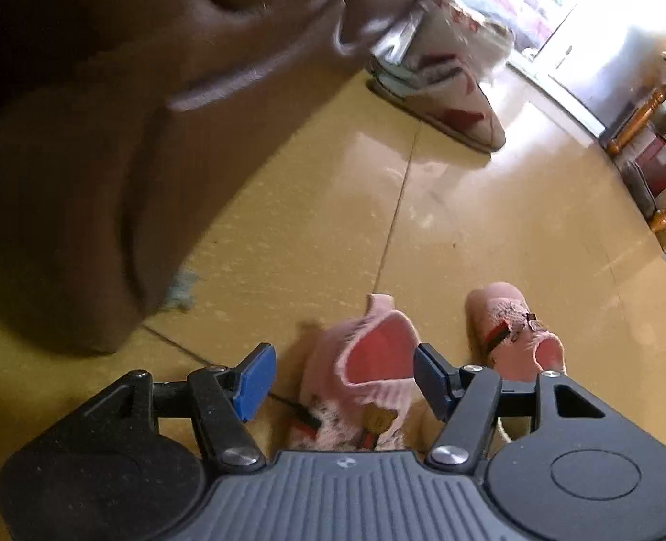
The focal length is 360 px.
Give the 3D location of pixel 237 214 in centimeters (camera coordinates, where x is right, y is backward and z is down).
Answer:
(-7.3, -26.5, -4.3)

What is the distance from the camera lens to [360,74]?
0.51 m

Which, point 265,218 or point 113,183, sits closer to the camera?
point 113,183

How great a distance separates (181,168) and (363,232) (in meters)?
0.20

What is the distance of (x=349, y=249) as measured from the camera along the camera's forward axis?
29.0 cm

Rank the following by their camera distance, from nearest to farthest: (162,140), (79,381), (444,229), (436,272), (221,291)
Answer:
(162,140), (79,381), (221,291), (436,272), (444,229)

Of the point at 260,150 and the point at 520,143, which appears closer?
the point at 260,150

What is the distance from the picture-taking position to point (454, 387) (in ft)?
0.31

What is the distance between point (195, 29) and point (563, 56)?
2062 millimetres

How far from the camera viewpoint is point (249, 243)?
255 mm

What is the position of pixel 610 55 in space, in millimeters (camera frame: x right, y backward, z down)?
(1470, -1209, -1144)

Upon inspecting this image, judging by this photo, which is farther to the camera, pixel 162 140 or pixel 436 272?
pixel 436 272

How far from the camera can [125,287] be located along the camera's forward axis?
13.1cm

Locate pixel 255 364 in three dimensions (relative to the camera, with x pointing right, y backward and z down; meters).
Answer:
(-0.025, -0.113, 0.031)

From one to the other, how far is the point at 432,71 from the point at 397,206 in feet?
1.03

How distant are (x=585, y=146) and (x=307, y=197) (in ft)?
4.69

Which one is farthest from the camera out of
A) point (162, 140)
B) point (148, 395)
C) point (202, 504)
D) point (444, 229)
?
point (444, 229)

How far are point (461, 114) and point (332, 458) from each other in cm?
53.5

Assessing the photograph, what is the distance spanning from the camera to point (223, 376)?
96 mm

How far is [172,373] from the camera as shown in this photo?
0.18 meters

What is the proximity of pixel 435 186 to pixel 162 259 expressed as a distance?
330 mm

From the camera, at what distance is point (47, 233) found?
79 millimetres

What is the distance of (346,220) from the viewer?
0.31 meters
